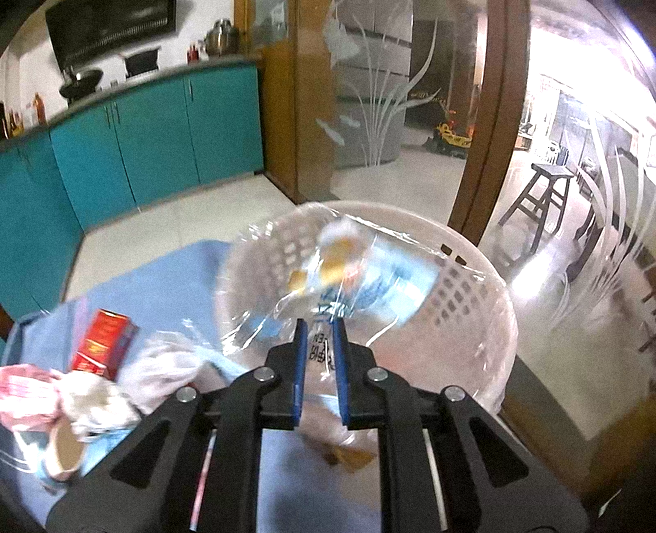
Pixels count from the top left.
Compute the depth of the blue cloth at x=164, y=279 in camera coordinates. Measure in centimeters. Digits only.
27.6
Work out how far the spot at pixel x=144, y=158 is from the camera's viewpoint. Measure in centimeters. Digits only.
105.8
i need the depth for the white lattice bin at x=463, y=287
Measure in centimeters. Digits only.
26.5
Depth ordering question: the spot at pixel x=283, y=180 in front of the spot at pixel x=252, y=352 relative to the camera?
no
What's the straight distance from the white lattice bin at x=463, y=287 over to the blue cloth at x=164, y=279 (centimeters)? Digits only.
36.7
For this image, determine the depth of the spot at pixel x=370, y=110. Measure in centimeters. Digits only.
60.7
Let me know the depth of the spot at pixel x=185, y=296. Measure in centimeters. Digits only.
25.9
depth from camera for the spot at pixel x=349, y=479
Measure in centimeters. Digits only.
14.0
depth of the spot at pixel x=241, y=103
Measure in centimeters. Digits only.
116.4
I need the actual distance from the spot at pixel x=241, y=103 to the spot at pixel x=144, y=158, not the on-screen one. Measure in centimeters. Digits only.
62.4
